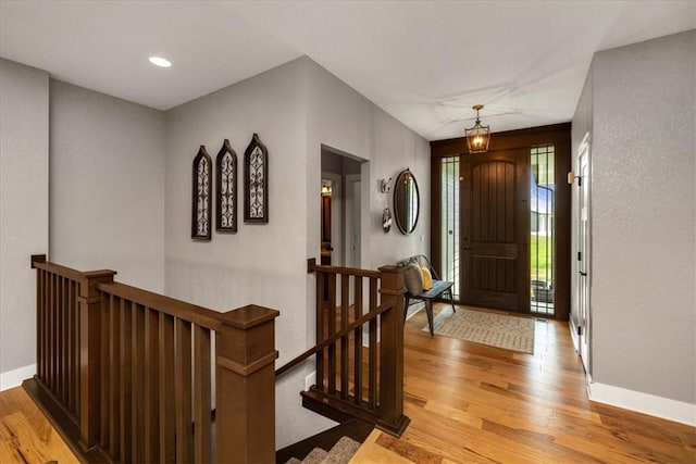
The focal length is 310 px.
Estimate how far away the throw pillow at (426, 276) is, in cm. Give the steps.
Edge pixels: (423, 261), (427, 290)
Physical span: about 38.7 cm
Span in pixels = sqrt((427 - 423)^2 + (290 - 261)^2) = 29 px
Depth = focal length * physical span / span in pixels = 310 * 38.7 / 29 = 413.7 cm
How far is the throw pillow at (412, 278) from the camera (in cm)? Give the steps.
Edge pixels: (411, 262), (415, 295)
Physical span: about 39.4 cm
Span in pixels = sqrt((415 - 411)^2 + (295 - 262)^2) = 33 px
Depth = focal length * physical span / span in pixels = 310 * 39.4 / 33 = 370.1 cm
